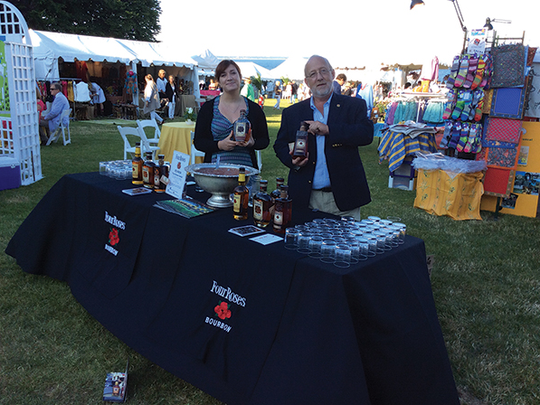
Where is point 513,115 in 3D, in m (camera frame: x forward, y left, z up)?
(5.28, -3.05, 1.09)

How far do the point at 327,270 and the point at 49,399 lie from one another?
1661 mm

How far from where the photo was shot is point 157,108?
15.6m

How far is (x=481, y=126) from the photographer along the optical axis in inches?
223

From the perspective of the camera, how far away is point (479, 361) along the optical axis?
2613 millimetres

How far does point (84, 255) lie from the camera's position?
3.14m

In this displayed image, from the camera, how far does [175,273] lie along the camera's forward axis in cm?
238

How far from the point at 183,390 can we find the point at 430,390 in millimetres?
1270

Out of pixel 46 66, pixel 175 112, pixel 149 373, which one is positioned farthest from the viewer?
pixel 175 112

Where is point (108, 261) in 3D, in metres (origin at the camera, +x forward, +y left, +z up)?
(2.92, 1.11, -0.41)

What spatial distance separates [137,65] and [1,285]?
1882 centimetres

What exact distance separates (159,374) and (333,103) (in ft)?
6.35

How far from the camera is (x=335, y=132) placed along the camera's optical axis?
2.55m

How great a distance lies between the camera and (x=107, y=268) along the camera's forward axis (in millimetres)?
2901

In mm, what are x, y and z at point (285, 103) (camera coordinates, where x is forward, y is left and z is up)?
(30829, -1125, 7242)

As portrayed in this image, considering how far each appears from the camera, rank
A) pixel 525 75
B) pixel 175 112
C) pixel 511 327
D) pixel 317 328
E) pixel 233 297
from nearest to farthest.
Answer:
pixel 317 328 < pixel 233 297 < pixel 511 327 < pixel 525 75 < pixel 175 112

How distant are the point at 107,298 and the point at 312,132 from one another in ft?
5.63

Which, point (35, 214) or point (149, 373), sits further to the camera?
point (35, 214)

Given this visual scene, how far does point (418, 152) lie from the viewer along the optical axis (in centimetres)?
649

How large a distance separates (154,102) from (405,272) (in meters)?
14.8

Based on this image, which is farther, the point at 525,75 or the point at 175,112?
the point at 175,112

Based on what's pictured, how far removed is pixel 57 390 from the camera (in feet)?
7.41
